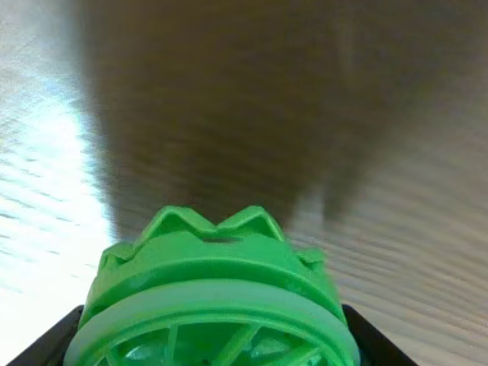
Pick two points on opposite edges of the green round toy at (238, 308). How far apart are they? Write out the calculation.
Actual size ≈ 4.5 cm
Endpoints: (84, 308), (340, 308)
Size in pixels = 340 - 84 = 256 px
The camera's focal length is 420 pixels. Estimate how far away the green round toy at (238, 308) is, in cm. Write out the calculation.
Depth = focal length · actual size / size in pixels = 420 · 4.5 / 256 = 7.4 cm
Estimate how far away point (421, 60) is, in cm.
8.7
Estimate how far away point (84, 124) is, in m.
0.094
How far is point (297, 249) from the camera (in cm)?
11.3
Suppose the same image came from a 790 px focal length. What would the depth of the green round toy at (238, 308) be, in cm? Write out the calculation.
Depth = focal length · actual size / size in pixels = 790 · 4.5 / 256 = 13.9 cm
